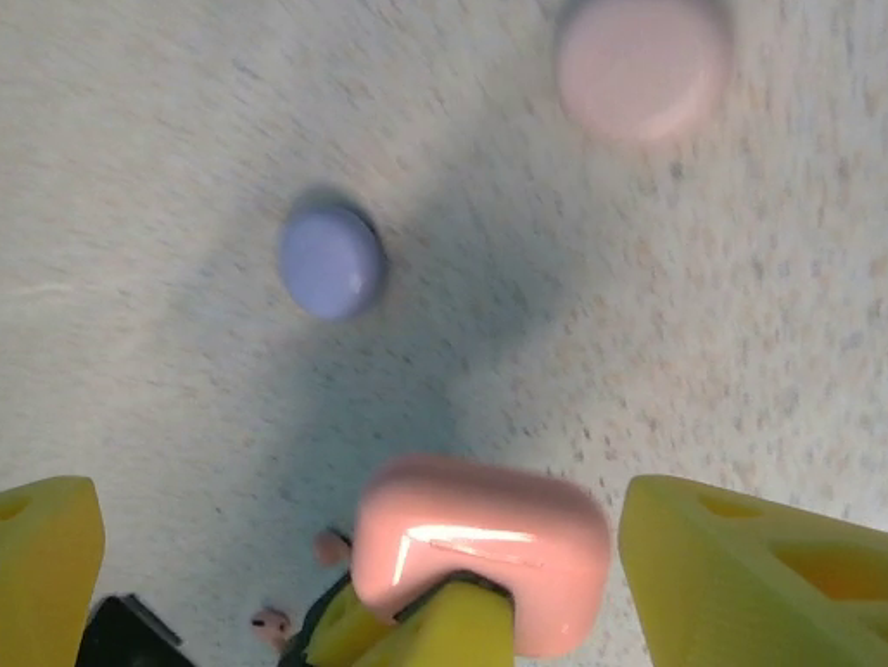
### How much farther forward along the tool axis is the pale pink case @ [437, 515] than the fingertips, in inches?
1.7 in

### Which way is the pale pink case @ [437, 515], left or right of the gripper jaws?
Right

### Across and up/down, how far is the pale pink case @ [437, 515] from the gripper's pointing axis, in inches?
Right: 0.7 in, then down: 1.8 in

